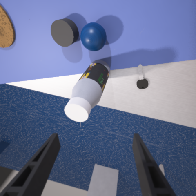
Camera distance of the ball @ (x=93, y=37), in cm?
16.8
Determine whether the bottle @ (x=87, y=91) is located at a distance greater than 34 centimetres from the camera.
No
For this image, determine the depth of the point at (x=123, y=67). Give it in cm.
22.3
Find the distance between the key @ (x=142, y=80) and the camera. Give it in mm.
226
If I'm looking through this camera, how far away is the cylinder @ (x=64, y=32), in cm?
19.1
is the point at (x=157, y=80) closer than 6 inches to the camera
No
